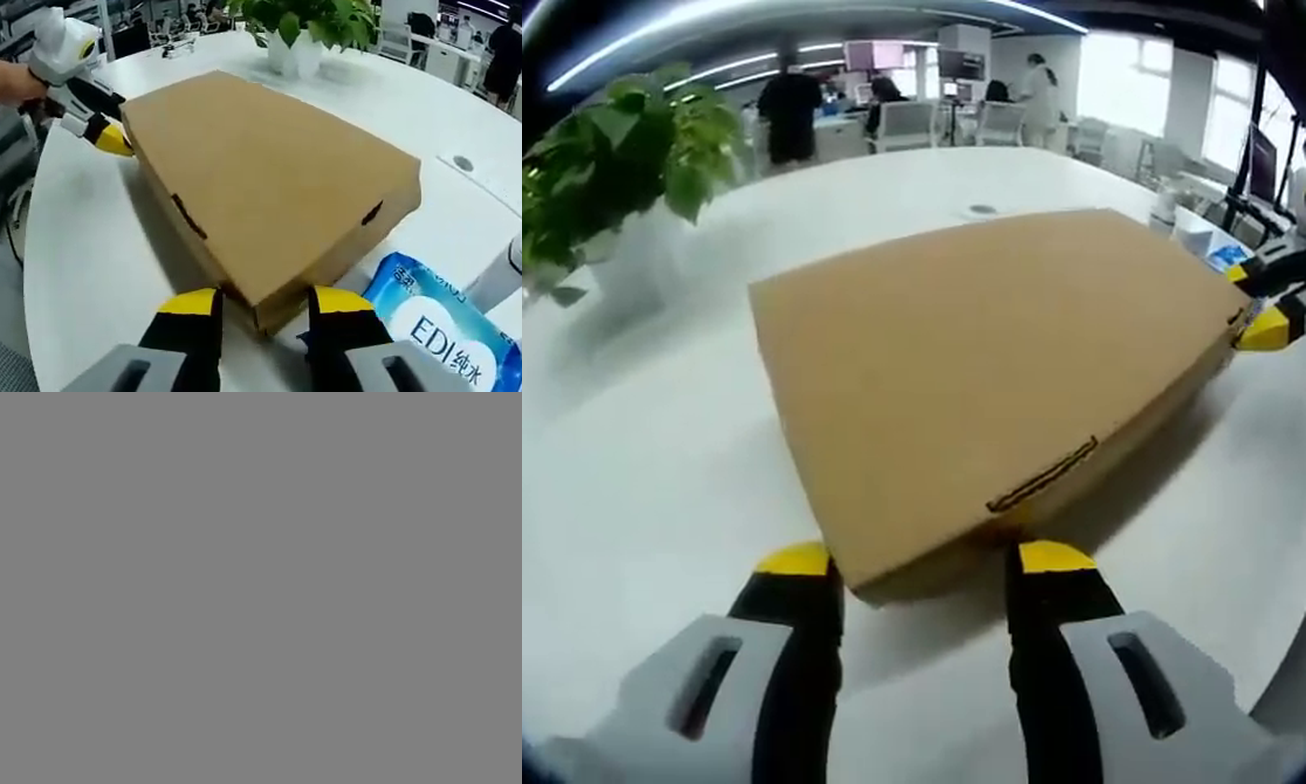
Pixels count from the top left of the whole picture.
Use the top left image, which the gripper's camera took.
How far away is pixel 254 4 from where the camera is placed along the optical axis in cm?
42.5

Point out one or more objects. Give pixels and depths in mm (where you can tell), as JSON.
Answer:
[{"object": "white bottle", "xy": [521, 250]}, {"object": "blue tissue pack", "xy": [445, 344], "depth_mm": 103}]

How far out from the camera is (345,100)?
450mm

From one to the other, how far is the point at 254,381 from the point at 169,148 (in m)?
0.185

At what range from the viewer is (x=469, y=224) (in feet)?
0.694

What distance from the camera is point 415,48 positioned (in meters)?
2.159

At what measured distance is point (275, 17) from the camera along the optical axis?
1.406ft

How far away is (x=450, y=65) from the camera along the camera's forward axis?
1819 mm

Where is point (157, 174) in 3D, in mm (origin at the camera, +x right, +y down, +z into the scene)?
(-72, -14, 160)

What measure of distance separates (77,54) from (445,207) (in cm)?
45.4

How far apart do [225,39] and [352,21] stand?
999 mm

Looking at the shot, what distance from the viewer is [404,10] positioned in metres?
3.295

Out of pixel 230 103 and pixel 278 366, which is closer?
pixel 278 366

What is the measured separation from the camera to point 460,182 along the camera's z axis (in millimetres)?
265

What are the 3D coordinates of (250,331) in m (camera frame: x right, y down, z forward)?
(-0.008, 0.101, 0.163)

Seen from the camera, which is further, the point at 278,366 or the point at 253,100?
the point at 253,100

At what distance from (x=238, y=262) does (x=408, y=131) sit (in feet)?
1.284
